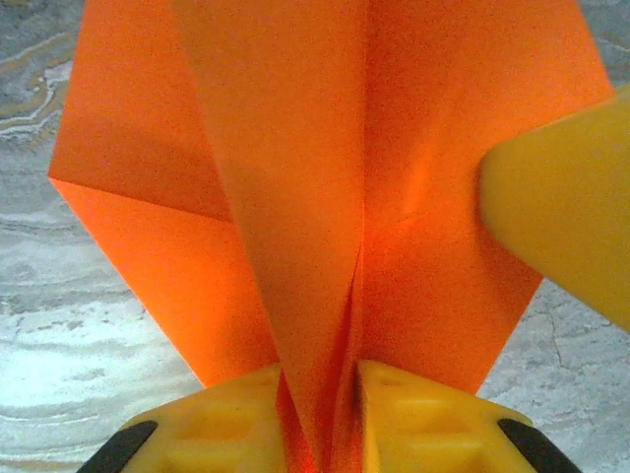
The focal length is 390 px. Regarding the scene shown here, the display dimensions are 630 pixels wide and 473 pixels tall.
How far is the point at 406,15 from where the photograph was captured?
0.240 feet

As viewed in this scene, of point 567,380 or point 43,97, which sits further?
point 567,380

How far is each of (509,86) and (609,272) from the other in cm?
4.5

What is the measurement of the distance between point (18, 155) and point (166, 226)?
35mm

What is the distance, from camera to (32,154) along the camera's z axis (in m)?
0.079

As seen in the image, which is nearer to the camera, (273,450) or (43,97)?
(273,450)

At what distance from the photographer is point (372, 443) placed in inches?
2.41

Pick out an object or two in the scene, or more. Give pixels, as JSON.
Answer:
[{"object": "orange paper", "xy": [295, 148]}]

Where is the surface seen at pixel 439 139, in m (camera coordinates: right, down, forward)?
(0.024, -0.019, 0.076)

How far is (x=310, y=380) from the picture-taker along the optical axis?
0.218 feet

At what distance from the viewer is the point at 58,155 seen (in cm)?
7.4

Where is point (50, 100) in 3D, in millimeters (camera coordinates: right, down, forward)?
(-55, -28, 78)

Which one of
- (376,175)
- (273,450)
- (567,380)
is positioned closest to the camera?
(273,450)

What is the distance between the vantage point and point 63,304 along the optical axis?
84 millimetres

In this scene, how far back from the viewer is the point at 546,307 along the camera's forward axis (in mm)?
111

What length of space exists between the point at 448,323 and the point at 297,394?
0.039 meters

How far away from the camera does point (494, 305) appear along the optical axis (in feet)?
0.288
